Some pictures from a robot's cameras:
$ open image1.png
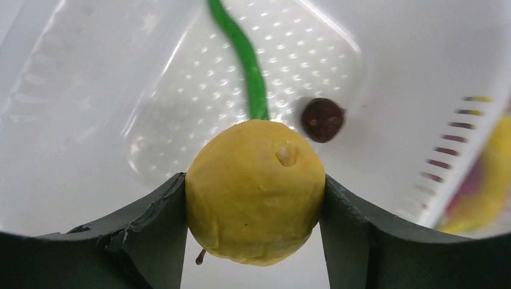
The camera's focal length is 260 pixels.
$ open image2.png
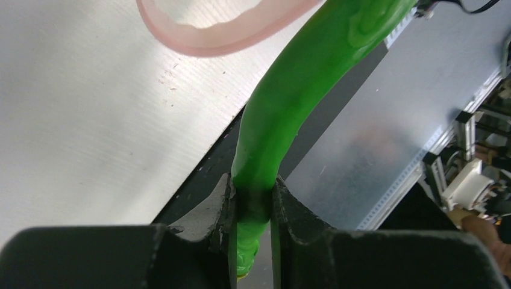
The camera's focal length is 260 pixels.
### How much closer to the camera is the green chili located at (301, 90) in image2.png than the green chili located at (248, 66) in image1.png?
21.0 centimetres

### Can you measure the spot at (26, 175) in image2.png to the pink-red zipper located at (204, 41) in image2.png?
17.2 centimetres

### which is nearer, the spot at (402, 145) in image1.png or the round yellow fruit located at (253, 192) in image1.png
the round yellow fruit located at (253, 192) in image1.png

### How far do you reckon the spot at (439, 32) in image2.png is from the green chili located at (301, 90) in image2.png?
45.0 centimetres

